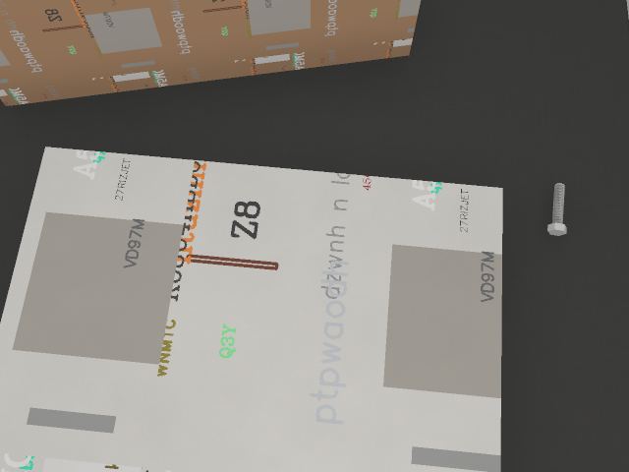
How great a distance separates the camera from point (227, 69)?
371 millimetres

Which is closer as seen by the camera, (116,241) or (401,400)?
(401,400)

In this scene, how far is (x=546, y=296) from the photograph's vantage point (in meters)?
0.339

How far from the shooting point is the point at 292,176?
340mm

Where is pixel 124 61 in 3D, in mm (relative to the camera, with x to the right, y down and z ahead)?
(-93, -85, 352)

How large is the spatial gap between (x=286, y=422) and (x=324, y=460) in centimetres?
2.2

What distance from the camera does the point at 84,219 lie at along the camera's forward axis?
332 mm

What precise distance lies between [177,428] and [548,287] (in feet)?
0.593

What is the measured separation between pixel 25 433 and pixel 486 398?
19.3cm

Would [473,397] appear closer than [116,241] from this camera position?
Yes

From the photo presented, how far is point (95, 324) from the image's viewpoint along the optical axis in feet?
1.034

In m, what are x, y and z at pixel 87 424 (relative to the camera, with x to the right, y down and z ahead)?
(-0.094, 0.078, 0.300)

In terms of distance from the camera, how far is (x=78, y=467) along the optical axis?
0.966 feet

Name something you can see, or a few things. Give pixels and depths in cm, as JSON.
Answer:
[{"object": "bolt", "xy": [557, 211], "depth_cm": 34.7}]

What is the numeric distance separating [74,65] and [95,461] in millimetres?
185

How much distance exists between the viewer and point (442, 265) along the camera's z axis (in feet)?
1.066

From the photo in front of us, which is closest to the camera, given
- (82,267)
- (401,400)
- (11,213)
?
(401,400)

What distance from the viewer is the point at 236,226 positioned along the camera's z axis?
331 mm
